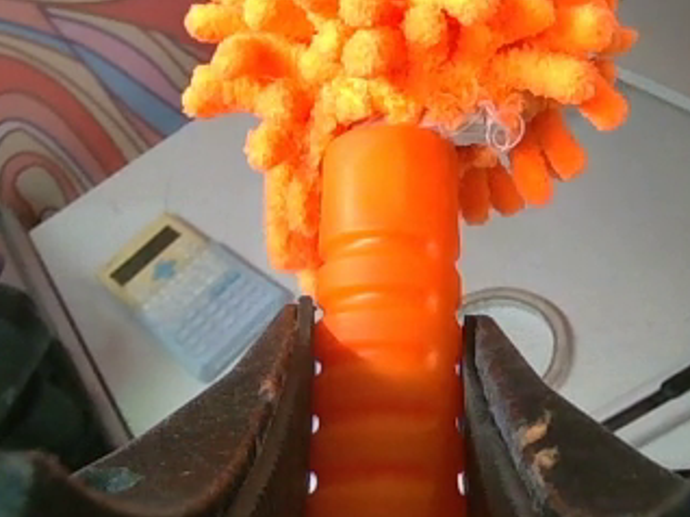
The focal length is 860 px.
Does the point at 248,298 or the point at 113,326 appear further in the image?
the point at 113,326

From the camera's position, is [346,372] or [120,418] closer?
[346,372]

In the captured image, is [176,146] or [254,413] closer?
[254,413]

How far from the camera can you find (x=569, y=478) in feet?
0.251

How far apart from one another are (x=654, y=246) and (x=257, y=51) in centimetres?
43.5

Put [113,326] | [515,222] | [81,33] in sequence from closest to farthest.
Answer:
[515,222] < [113,326] < [81,33]

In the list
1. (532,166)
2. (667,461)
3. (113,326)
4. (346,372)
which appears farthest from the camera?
(113,326)

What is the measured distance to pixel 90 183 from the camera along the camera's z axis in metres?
0.850

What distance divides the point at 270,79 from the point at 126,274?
1.785ft

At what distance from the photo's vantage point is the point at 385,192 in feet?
0.438

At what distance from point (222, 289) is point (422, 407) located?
0.501 metres

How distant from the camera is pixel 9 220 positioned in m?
0.797

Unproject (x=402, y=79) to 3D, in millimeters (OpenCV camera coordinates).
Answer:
(9, -29, 138)

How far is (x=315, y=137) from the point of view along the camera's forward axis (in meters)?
0.144

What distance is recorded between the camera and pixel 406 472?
12.0cm

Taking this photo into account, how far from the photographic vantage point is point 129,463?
0.082 metres

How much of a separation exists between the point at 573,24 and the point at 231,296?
1.611 feet

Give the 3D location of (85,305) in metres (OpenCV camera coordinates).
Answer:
(-0.200, 0.036, 0.682)

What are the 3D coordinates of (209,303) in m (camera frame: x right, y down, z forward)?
(-0.094, 0.031, 0.611)

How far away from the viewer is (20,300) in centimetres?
51.9

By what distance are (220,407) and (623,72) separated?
413mm

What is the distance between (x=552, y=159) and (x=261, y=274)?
0.474 metres

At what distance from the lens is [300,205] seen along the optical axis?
0.482 ft
